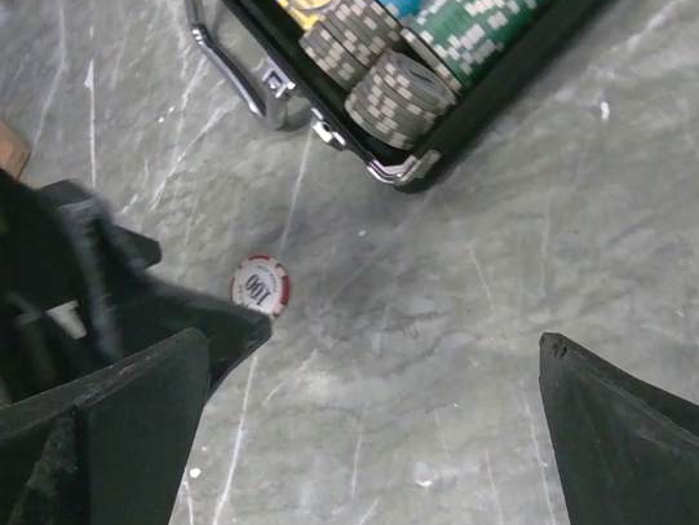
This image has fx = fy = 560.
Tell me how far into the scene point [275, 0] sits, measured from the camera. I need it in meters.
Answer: Around 0.310 m
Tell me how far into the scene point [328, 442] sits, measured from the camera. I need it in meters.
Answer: Around 0.288 m
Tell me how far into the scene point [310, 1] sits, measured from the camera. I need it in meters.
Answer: Around 0.293 m
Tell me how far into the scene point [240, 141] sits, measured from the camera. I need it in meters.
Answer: Around 0.347 m
